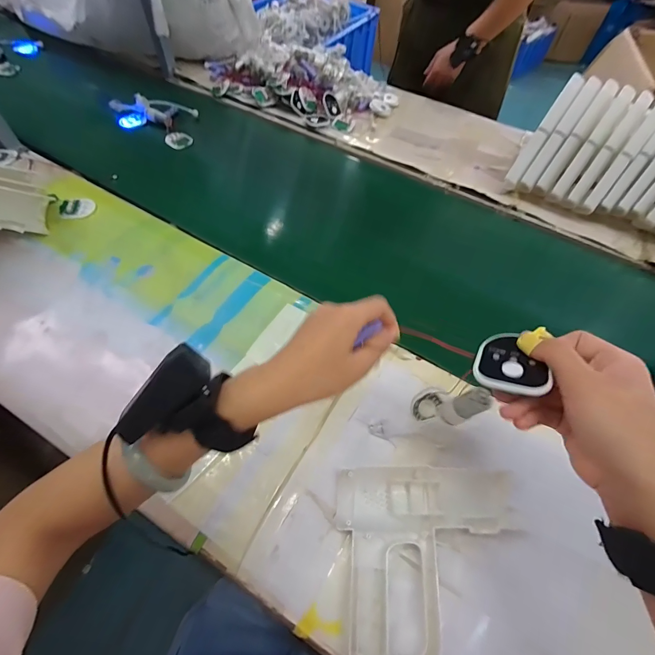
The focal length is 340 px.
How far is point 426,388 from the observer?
44.7cm

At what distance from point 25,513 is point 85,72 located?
1.300 meters

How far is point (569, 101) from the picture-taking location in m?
0.674

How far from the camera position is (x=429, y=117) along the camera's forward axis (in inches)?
36.04

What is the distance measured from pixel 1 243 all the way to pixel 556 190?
101.4cm

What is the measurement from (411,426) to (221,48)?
1096mm

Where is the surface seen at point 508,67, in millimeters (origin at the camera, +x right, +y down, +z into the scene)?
(538, -772, 1055)

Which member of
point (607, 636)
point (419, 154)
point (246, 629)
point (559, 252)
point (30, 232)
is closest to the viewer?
point (607, 636)

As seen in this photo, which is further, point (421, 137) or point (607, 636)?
point (421, 137)

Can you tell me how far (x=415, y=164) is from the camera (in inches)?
30.44

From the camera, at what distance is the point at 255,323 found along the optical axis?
50.9 cm

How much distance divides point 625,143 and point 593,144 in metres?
0.050

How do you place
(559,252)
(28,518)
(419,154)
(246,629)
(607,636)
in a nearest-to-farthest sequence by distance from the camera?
(28,518) < (607,636) < (246,629) < (559,252) < (419,154)

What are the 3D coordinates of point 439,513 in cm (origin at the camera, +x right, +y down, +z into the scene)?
(12.6, 20.9, 37.7)

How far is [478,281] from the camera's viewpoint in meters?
0.726

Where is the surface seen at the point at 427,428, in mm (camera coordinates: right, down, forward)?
(125, 127, 425)

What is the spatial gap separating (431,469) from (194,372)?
29.2 centimetres

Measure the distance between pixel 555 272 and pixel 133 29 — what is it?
1155mm

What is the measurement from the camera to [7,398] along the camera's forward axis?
1.446 feet

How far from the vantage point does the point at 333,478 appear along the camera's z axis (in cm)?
40.2

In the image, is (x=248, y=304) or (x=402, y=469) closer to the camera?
(x=402, y=469)

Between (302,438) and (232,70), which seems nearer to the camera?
(302,438)

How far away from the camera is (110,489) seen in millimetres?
244
